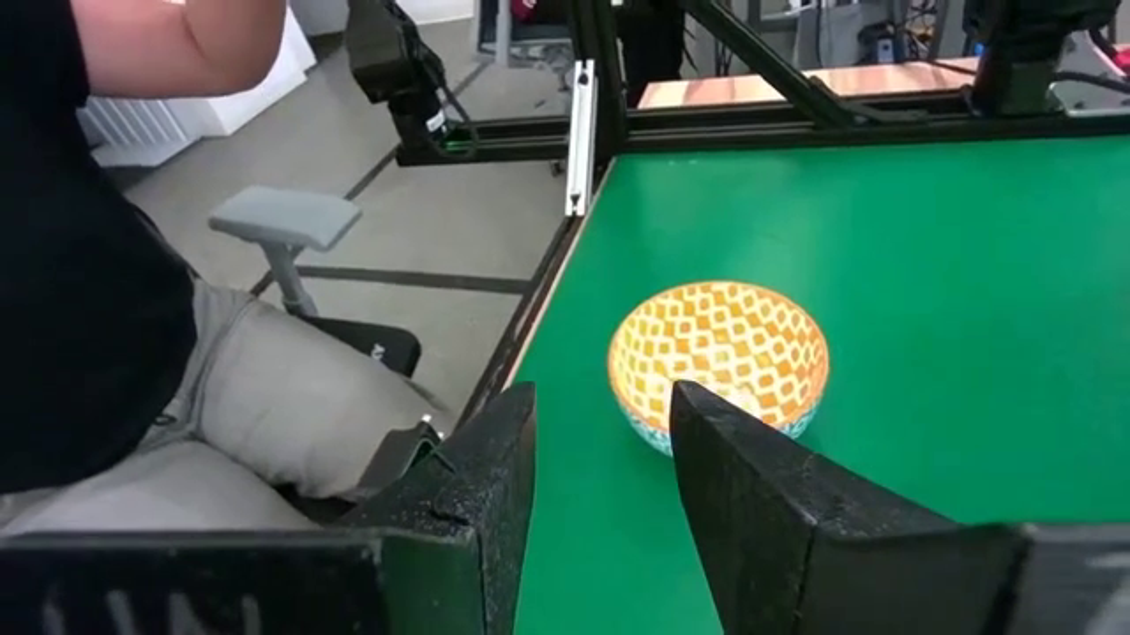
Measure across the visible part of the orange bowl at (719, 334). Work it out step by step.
Actual size ≈ 11.6 cm
Edges: (609, 379), (826, 348)
Size in pixels = √((826 − 609)² + (379 − 348)²) = 219 px
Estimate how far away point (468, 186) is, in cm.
230.5
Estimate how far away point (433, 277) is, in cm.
188.9
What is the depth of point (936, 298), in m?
0.383
